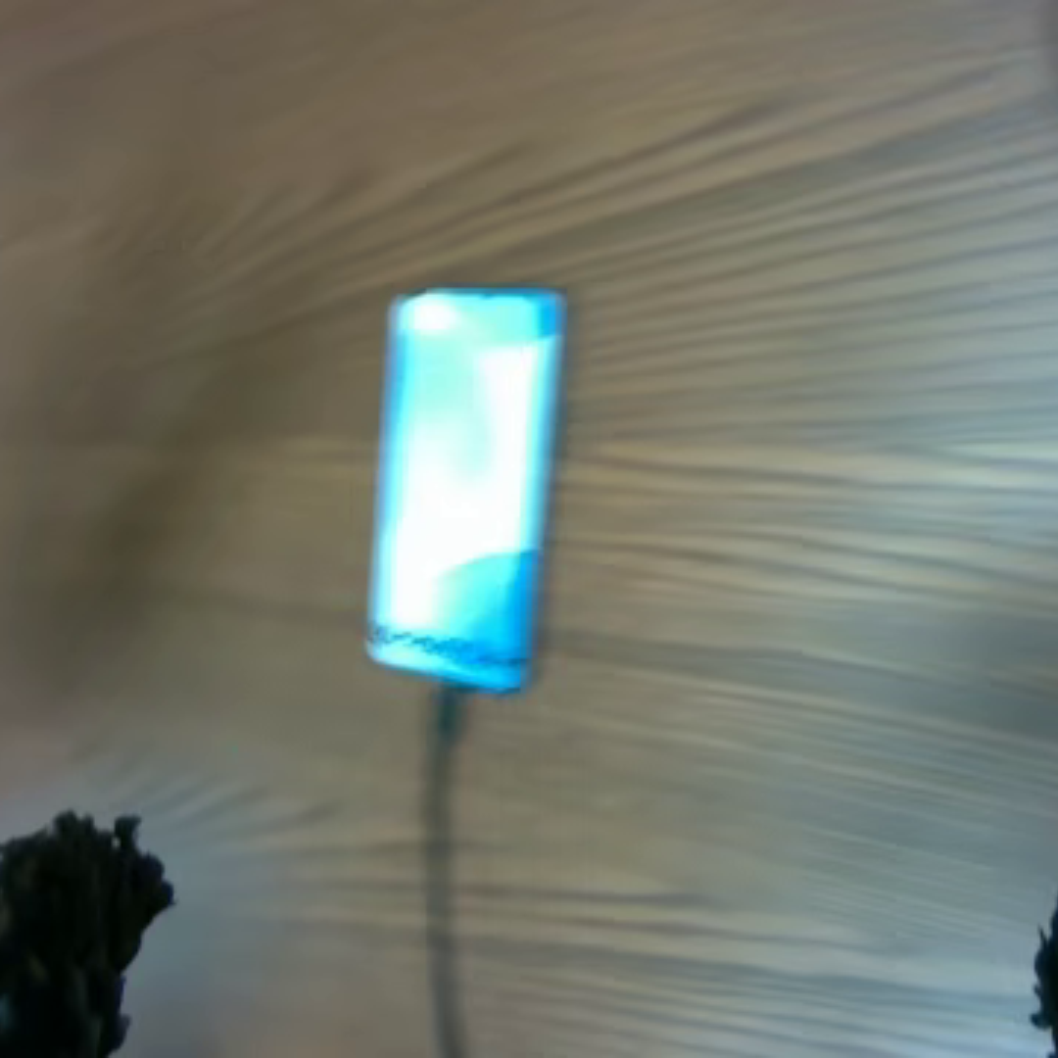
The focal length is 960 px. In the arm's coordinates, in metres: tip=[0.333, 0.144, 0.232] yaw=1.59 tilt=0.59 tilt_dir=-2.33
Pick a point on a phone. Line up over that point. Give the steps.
Phone: at (474, 365)
Spot straight below the gripper: (926, 620)
Offset right in the image ≈ -0.173 m
Offset up in the image ≈ 0.091 m
Image right, in the arm's axes = (cos(yaw), sin(yaw)) = (cos(1.59), sin(1.59)) = (-0.019, 1.000)
Image up, in the arm's axes = (-sin(yaw), cos(yaw)) = (-1.000, -0.019)
Move = offset right · image right + offset up · image up = -0.173 · (-0.019, 1.000) + 0.091 · (-1.000, -0.019) = (-0.088, -0.175) m
Goal = tip + move = (0.333, 0.144) + (-0.088, -0.175) = (0.245, -0.031) m
Length of the move = √((-0.088)² + (-0.175)²) = 0.196 m
Lined up before moving (within 0.02 m)? 0.196 ≥ 0.02, so no
